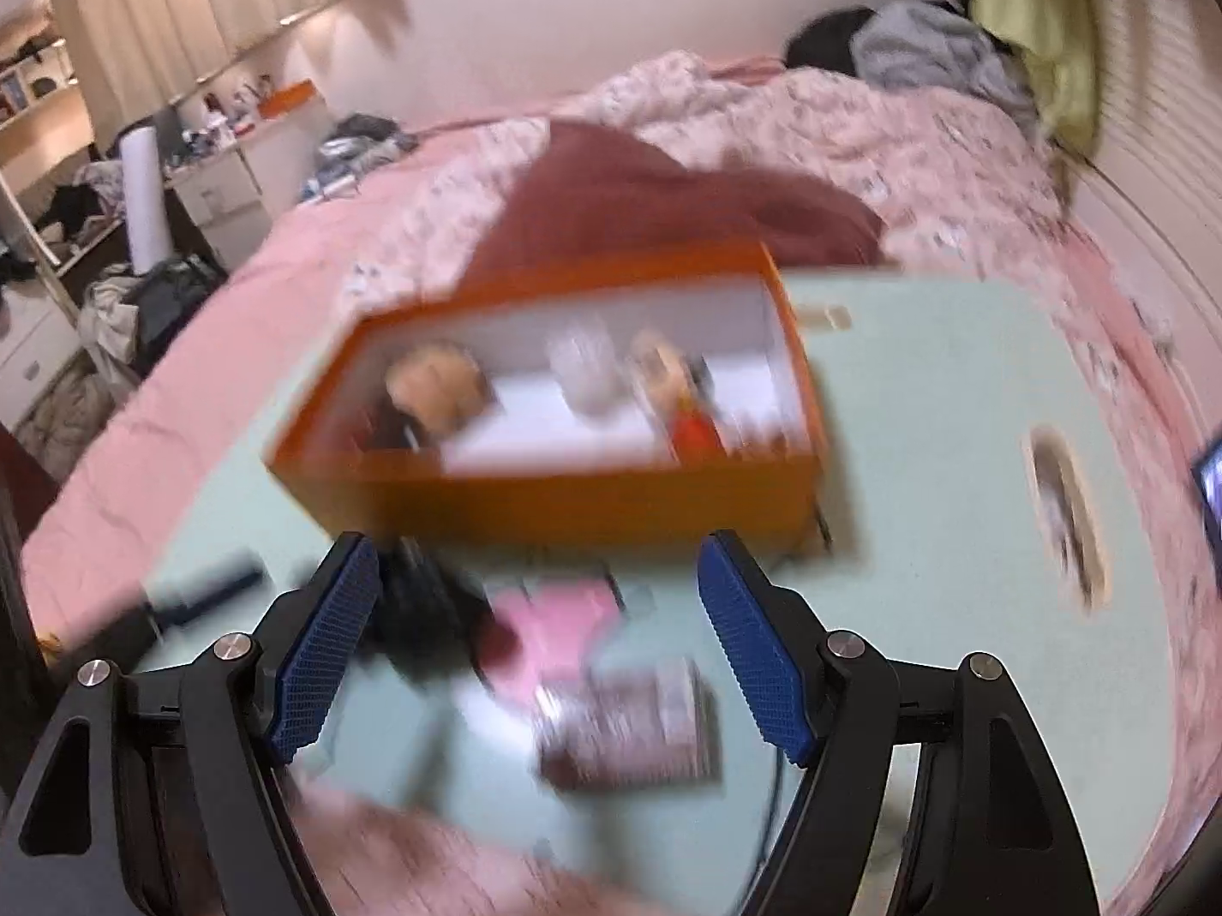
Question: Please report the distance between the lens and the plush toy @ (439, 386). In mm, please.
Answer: 286 millimeters

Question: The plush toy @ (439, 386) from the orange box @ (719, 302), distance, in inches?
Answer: 6.1 inches

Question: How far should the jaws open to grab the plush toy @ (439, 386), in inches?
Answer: 2.0 inches

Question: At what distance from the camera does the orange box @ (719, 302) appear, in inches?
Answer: 10.2 inches

